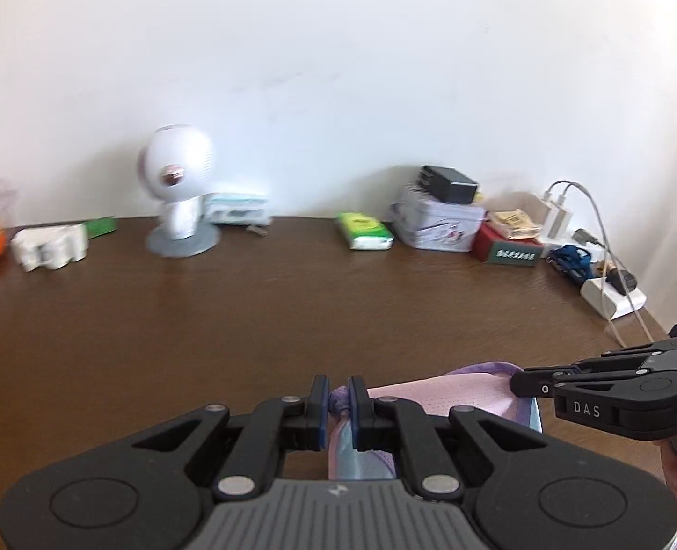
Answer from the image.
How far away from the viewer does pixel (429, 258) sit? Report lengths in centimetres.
Roughly 42.4 centimetres.
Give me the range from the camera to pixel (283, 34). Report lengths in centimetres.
Estimated at 32.9 centimetres.
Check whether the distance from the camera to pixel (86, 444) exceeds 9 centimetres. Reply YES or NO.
YES
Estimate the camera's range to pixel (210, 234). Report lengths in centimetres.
It's 38.0 centimetres away.
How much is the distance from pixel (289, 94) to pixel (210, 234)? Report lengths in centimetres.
The distance is about 18.9 centimetres.
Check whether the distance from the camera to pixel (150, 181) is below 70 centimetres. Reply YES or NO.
YES
